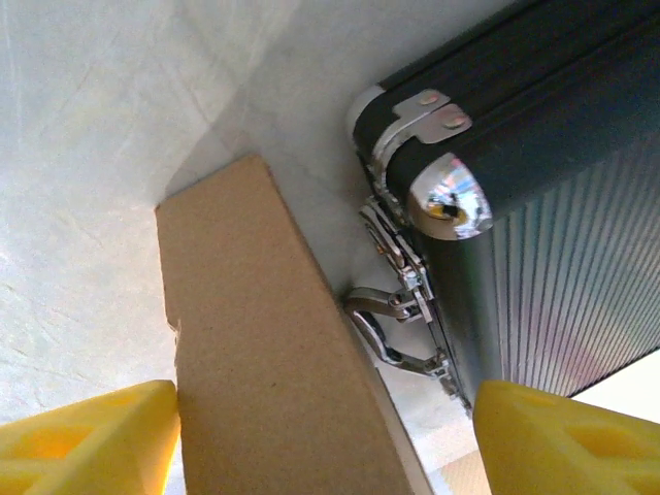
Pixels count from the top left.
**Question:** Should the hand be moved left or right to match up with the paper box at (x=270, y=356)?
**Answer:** Pretty sure it's left.

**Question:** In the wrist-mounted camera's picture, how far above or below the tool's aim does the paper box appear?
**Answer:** Estimate: 10 mm up.

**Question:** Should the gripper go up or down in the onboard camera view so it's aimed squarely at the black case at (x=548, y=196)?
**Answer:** The answer is up.

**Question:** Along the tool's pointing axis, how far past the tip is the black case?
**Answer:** Around 30 mm forward.

